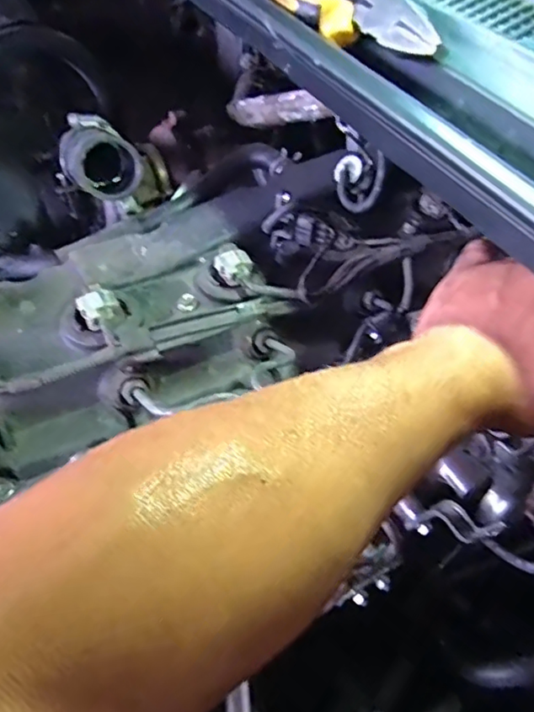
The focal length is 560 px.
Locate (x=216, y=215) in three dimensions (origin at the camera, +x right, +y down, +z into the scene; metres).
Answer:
(-0.044, -0.122, 0.485)

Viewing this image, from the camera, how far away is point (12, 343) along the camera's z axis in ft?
1.352

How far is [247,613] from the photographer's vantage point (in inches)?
7.07

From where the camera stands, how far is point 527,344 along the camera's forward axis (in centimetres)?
26.9

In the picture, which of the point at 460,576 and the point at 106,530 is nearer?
the point at 106,530

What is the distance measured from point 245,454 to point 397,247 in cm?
31.6

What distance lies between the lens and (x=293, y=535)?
187mm

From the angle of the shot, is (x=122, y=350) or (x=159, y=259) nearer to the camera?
(x=122, y=350)

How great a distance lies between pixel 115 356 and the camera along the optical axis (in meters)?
0.382

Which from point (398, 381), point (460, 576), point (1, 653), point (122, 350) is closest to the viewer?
point (1, 653)

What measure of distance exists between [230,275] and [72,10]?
0.726m

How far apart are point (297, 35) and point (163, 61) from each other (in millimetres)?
839

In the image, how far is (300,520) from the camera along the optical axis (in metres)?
0.190

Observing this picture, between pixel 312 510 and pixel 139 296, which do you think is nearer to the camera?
pixel 312 510

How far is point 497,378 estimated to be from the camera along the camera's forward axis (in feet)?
0.843

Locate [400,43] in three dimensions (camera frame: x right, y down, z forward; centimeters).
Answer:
(7.0, -16.3, 28.6)

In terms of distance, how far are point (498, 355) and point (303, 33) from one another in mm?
223

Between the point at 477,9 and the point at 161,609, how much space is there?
0.314 metres

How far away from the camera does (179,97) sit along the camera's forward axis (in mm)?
1126

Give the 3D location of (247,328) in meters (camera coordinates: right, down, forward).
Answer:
(-0.015, -0.021, 0.436)

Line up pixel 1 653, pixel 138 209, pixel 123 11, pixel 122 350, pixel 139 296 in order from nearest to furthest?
1. pixel 1 653
2. pixel 122 350
3. pixel 139 296
4. pixel 138 209
5. pixel 123 11

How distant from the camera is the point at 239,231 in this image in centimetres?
47.8

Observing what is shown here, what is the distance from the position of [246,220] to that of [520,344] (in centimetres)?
27.7
